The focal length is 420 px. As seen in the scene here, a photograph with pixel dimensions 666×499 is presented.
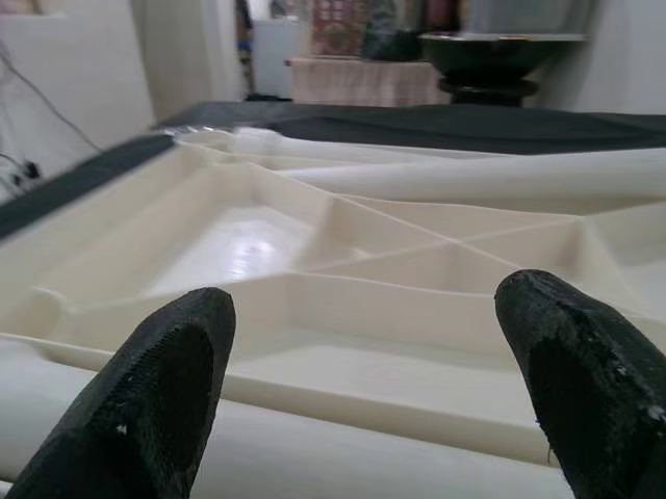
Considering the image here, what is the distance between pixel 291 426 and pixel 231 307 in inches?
1.85

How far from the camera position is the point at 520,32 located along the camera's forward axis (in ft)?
2.928

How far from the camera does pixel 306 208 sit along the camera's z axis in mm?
312

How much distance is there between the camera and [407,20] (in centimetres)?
105.6

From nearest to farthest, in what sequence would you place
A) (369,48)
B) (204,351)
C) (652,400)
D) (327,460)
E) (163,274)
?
(652,400) → (204,351) → (327,460) → (163,274) → (369,48)

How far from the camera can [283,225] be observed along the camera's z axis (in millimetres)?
323

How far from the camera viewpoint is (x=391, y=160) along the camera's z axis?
32.7 cm

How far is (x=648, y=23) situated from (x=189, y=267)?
1022mm

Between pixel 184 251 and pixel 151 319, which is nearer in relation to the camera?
pixel 151 319

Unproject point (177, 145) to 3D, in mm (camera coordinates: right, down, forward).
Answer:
(-135, -89, 375)

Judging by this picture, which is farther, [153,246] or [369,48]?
[369,48]

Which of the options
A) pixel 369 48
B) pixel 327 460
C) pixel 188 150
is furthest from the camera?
pixel 369 48

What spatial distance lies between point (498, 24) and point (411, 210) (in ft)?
2.617

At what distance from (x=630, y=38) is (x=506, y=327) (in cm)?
107.6

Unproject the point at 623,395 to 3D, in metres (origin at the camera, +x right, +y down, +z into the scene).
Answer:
(0.043, 0.022, 0.061)

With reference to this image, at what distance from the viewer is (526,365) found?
3.42 inches

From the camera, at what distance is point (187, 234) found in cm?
31.4

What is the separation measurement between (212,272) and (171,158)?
0.138 meters

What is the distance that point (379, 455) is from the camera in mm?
120

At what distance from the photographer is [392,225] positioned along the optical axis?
27.0 centimetres

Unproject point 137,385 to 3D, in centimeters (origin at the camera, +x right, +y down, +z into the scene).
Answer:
(-2.9, 2.1, 6.4)

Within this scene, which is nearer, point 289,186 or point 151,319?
point 151,319
